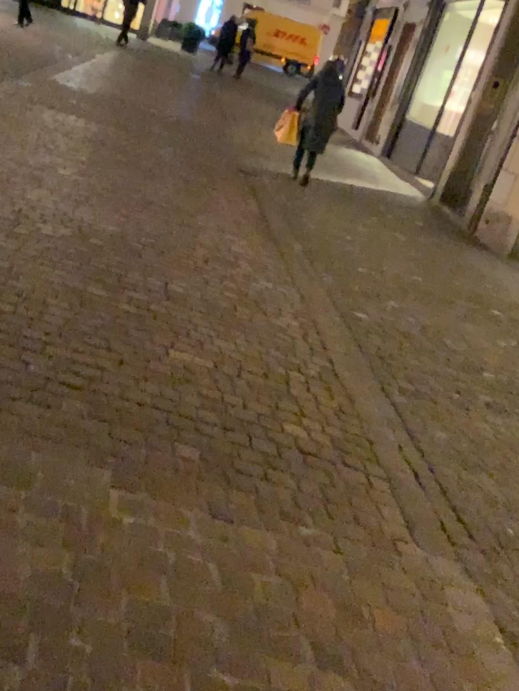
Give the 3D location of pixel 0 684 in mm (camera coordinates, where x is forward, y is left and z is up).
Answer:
(1715, 505, -663)

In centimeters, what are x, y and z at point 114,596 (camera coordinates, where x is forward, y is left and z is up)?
(210, 35, -60)

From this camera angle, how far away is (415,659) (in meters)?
2.31

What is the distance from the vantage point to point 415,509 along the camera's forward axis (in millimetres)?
3228

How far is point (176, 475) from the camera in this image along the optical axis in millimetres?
2797

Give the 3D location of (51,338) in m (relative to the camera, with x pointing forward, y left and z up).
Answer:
(3.48, 0.81, 0.03)

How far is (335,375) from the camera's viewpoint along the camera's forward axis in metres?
4.34

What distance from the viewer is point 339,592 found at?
2.49m

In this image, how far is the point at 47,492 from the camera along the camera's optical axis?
2.41 metres

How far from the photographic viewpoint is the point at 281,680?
2032 millimetres

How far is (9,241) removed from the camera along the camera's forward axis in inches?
175

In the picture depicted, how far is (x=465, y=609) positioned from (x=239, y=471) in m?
0.84

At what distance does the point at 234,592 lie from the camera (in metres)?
2.30
